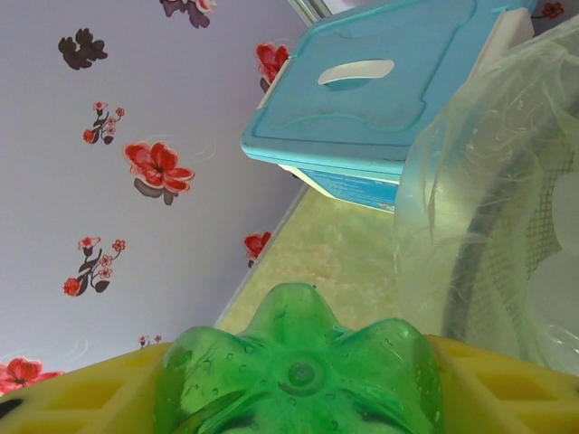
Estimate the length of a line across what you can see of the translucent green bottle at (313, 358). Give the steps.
Real size ≈ 6.0 cm
Opposite edges: (165, 358), (434, 358)
Apparent size = 434 - 165 = 269 px
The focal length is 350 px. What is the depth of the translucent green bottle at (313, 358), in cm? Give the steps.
Distance from the camera = focal length · real size / apparent size = 350 · 6.0 / 269 = 7.8 cm
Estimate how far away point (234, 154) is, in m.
0.637
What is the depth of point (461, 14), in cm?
33.5
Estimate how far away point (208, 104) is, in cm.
58.5
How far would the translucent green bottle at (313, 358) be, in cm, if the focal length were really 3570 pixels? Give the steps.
Distance from the camera = focal length · real size / apparent size = 3570 · 6.0 / 269 = 79.6 cm
